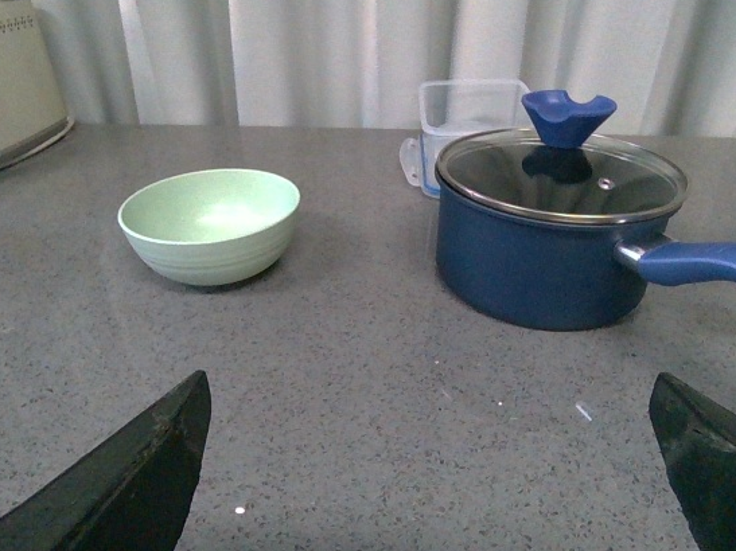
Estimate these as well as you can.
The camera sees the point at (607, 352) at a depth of 0.338 meters.
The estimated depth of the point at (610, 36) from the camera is 0.668 meters.
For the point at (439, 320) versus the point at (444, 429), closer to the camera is the point at (444, 429).
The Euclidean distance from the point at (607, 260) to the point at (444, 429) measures 0.143 meters.
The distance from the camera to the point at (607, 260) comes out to 0.321 meters.
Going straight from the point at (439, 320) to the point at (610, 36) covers 0.520 meters.
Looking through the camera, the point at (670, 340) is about 0.348 meters away.
